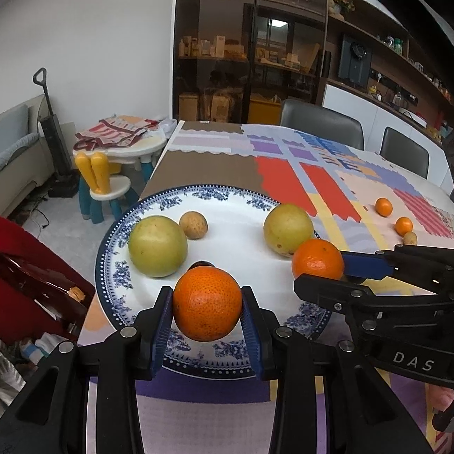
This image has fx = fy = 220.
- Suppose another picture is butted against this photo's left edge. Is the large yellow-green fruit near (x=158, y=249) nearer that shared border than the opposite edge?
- yes
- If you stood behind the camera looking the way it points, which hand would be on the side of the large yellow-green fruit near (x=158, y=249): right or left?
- left
